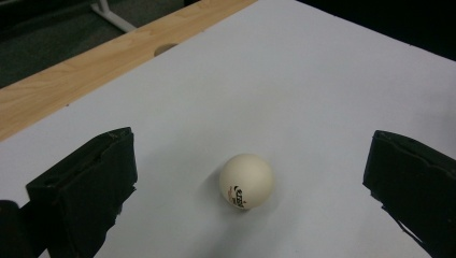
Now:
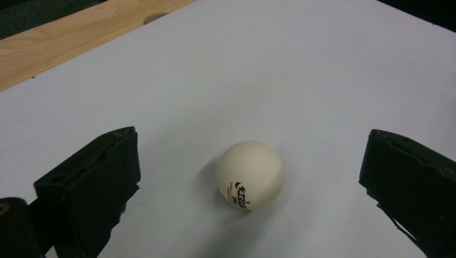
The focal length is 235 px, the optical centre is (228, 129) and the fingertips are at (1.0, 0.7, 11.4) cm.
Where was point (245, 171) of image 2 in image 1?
[241, 176]
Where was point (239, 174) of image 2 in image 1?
[237, 179]
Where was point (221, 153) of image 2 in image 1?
[222, 164]
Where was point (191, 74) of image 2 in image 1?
[197, 98]
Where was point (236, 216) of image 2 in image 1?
[235, 215]
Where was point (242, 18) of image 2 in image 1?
[241, 47]
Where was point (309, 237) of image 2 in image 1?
[297, 231]
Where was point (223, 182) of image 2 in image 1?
[224, 187]
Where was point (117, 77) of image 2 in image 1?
[134, 102]
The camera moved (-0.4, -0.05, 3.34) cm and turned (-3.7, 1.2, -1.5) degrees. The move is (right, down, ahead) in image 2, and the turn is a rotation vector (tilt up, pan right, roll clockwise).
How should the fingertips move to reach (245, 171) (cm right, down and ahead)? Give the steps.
Match in image 1: (241, 176)
Lens distortion: small
Without the rotation = (241, 176) rotated by (3.7, -1.2, 1.5) degrees = (235, 161)
Disparity in x = 235 - 245 = -10 px
Pixels from centre = 235 - 228 = 7 px
Depth = (focal length * move right - pixels from centre * move ahead) / disparity = (235 * (-0.4) - 7 * 3.34) / (-10) = (-94 - 23.38) / (-10) = -117.38 / (-10) = 11.7 cm
Right of the camera = (x - centre x) * depth / focal length = (245 - 228) * 11.7 / 235 = 0.8 cm
Down from the camera = (y - centre y) * depth / focal length = (171 - 129) * 11.7 / 235 = 2.1 cm
Offset = (right, down, depth) - fingertips = (0.8, 2.1, 11.7) - (1.0, 0.7, 11.4) = (-0.2, 1.4, 0.3) cm
Between the fingers? maybe
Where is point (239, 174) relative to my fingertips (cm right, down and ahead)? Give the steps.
Match in image 1: (237, 179)
Lens distortion: small
Without the rotation = (237, 179) rotated by (3.7, -1.2, 1.5) degrees = (231, 163)
Disparity in y = 163 - 174 = -11 px
Pixels from centre = 163 - 129 = 34 px
Depth = (focal length * move down - pixels from centre * move ahead) / disparity = (235 * (-0.05) - 34 * 3.34) / (-11) = (-11.75 - 113.56) / (-11) = -125.31 / (-11) = 11.4 cm
Right of the camera = (x - centre x) * depth / focal length = (239 - 228) * 11.4 / 235 = 0.5 cm
Down from the camera = (y - centre y) * depth / focal length = (174 - 129) * 11.4 / 235 = 2.2 cm
Offset = (right, down, depth) - fingertips = (0.5, 2.2, 11.4) - (1.0, 0.7, 11.4) = (-0.5, 1.5, 0.0) cm
Between the fingers? maybe
